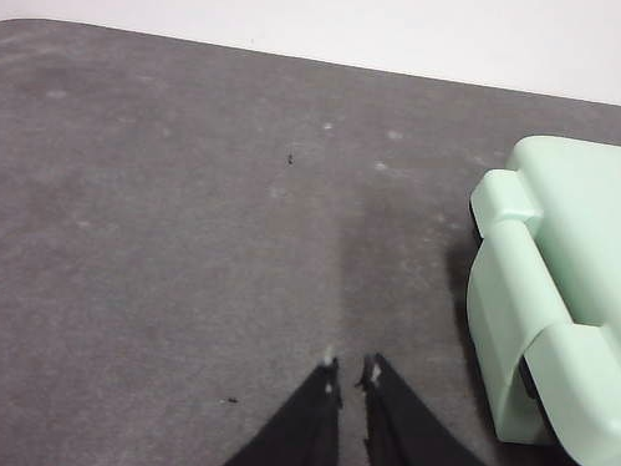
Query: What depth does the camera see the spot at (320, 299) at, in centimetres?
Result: Its depth is about 31.5 centimetres.
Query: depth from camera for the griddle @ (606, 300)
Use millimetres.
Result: It's about 209 millimetres away.
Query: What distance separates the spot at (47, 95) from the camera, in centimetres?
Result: It's about 49.3 centimetres away.
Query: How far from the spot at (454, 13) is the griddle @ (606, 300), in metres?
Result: Straight line: 0.506 metres.
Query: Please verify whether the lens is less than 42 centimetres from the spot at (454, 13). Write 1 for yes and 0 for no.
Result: 0
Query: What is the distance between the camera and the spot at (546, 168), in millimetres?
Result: I'd estimate 294 millimetres.
